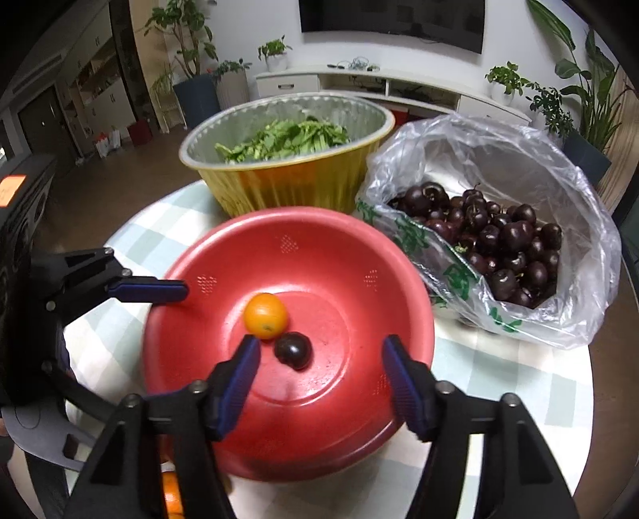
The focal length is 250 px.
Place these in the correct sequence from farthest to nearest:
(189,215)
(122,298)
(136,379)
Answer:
(189,215), (136,379), (122,298)

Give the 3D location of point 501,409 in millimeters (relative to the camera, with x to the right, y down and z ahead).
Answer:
(62, 46, 58)

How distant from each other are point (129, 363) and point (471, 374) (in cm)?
31.5

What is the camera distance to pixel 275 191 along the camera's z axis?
203mm

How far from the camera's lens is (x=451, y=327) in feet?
0.605

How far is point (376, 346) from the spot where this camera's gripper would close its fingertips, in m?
0.054

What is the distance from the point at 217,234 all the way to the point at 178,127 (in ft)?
9.406

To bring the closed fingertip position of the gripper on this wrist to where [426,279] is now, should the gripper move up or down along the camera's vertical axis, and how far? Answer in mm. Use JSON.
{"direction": "up", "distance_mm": 35}

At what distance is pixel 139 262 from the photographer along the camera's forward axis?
254mm

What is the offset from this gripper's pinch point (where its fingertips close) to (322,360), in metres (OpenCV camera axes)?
(0.000, 0.027, 0.049)

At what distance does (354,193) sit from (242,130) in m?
0.226

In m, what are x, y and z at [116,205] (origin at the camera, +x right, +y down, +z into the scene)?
(-1.481, -0.514, 1.257)

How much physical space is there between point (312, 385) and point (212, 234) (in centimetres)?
14.2

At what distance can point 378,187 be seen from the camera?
182mm

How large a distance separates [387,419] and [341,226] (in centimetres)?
13.5

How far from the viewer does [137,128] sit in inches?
70.65

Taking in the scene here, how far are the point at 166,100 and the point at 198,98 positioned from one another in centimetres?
60.8

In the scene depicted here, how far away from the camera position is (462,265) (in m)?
0.143

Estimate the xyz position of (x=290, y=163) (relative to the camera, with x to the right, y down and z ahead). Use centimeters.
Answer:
(-2.2, -8.2, 16.3)

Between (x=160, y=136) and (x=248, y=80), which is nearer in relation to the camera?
(x=248, y=80)

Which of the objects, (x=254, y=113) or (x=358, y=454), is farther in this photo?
(x=254, y=113)

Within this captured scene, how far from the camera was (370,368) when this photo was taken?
0.160m

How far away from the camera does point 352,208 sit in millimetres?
258

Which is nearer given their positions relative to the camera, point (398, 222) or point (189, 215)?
point (398, 222)

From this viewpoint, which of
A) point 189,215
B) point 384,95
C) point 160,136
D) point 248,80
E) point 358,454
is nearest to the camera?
point 358,454

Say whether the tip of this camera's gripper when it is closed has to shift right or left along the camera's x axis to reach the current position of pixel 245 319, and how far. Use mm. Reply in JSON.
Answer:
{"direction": "left", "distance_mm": 57}

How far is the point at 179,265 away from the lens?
173mm
